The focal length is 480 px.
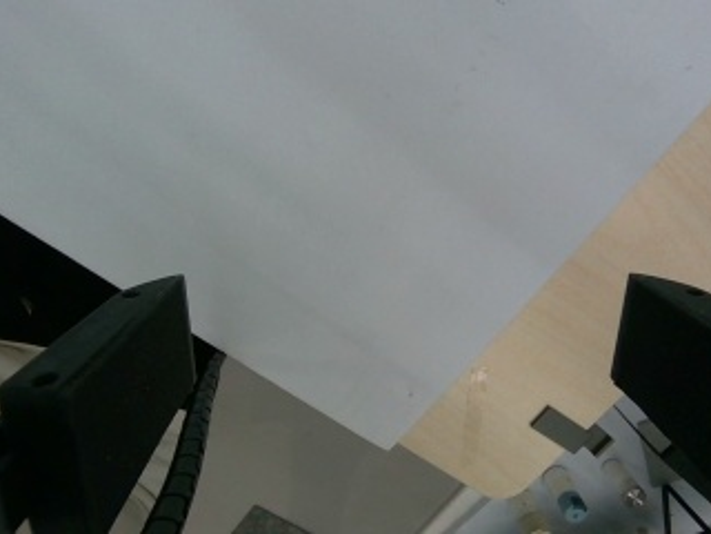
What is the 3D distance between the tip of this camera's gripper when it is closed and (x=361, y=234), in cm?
20.9

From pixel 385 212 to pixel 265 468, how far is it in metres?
1.206

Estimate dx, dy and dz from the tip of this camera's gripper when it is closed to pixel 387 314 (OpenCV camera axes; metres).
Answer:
(0.013, 0.027, 0.226)

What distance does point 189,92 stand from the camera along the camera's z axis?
0.953ft

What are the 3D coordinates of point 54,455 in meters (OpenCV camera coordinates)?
(-0.039, 0.024, 0.062)

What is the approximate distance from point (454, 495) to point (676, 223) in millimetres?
1240

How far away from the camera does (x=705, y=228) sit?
34.5 centimetres

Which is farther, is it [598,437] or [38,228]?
[598,437]

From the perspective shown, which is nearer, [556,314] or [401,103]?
[401,103]

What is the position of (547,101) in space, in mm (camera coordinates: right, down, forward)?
(119, -102, 296)

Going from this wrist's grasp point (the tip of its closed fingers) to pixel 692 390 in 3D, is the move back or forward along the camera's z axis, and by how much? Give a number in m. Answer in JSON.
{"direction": "back", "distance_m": 0.032}

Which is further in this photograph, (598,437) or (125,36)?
(598,437)

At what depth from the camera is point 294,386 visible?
35.4 centimetres

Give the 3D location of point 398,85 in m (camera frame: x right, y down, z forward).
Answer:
(0.026, -0.110, 0.292)

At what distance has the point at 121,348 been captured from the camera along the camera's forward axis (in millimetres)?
72

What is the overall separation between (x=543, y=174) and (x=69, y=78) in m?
0.297

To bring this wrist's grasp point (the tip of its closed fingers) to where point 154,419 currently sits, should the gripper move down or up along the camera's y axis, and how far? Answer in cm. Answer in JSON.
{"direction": "down", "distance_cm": 2.0}

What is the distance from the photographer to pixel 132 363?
2.97 inches

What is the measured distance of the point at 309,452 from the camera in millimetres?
1322

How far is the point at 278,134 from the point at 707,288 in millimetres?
334

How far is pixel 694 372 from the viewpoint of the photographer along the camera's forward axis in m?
0.080

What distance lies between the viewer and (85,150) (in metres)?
0.299

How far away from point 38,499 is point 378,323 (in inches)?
11.14

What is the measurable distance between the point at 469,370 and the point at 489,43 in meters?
0.234

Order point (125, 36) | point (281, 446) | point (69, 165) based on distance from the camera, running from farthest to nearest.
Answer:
point (281, 446)
point (69, 165)
point (125, 36)

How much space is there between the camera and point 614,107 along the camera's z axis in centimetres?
29.8

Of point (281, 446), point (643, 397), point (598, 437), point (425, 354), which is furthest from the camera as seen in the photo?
point (281, 446)
